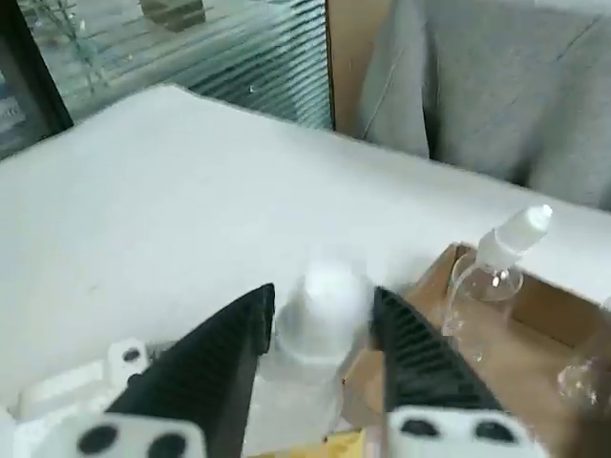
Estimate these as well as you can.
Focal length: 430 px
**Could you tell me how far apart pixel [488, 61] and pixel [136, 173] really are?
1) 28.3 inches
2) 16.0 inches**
2

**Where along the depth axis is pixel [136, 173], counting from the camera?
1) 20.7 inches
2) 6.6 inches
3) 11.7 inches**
1

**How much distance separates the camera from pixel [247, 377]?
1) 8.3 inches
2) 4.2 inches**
2

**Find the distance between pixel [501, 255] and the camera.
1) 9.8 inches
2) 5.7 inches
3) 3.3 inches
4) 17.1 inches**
1

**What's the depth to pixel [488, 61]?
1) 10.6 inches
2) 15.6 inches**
2

